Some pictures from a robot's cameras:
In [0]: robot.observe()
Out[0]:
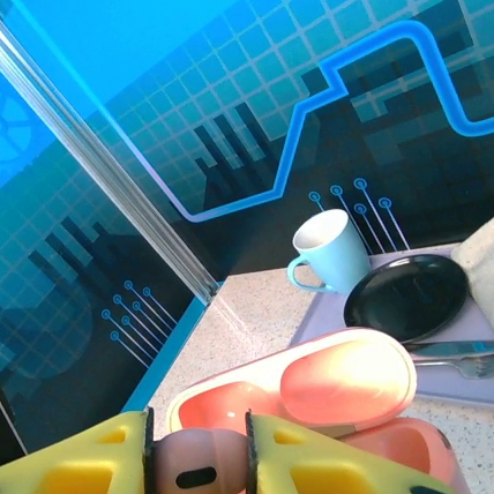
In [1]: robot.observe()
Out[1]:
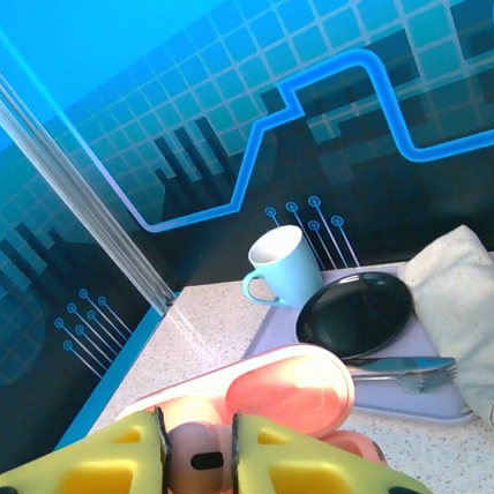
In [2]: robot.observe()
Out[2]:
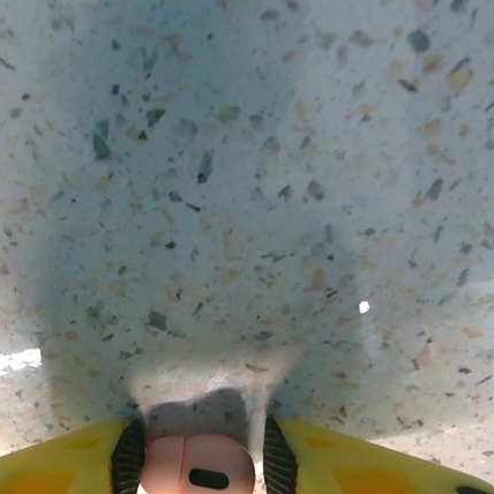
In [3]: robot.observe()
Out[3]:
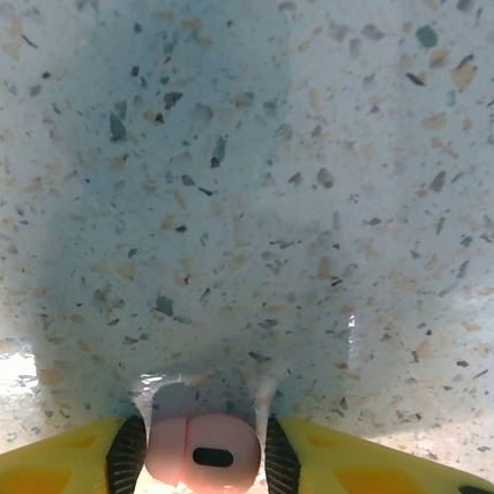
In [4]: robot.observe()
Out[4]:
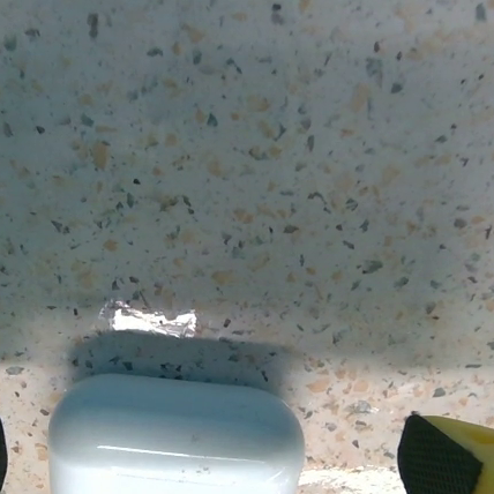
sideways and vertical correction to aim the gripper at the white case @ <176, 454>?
Left 0.5 cm / down 0.7 cm
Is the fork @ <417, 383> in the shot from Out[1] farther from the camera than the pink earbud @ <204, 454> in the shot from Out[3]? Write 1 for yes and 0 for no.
1
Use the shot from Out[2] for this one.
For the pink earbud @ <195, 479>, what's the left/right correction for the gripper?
Left 0.1 cm
